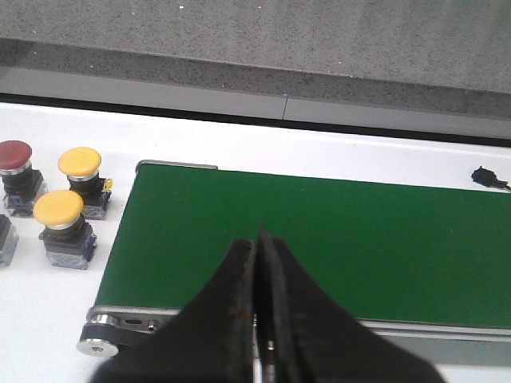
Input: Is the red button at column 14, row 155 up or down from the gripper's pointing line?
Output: Down
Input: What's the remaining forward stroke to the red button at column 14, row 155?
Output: 10.1 in
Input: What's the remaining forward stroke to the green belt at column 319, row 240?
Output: 8.1 in
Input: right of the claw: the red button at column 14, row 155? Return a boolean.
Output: False
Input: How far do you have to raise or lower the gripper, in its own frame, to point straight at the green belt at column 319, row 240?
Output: Down: 4.1 in
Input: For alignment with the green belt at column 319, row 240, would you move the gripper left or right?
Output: Right
